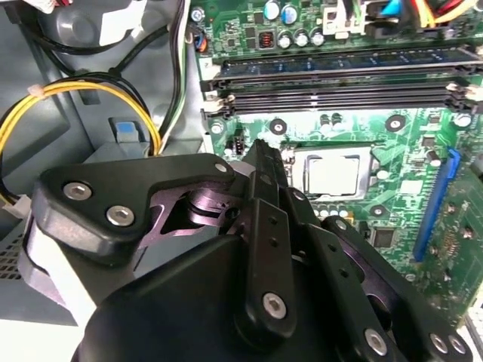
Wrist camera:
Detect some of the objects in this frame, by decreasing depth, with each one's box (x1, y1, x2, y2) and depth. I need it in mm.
1. green computer motherboard: [192, 0, 483, 325]; 215 mm
2. silver CPU socket: [291, 146, 378, 202]; 215 mm
3. black cable: [42, 48, 76, 76]; 207 mm
4. black cable: [109, 26, 168, 74]; 202 mm
5. black cable: [158, 0, 185, 137]; 171 mm
6. black RAM module: [201, 48, 483, 91]; 159 mm
7. yellow cable bundle: [0, 81, 162, 155]; 146 mm
8. black cable: [20, 23, 132, 56]; 137 mm
9. yellow cable bundle: [423, 0, 435, 28]; 128 mm

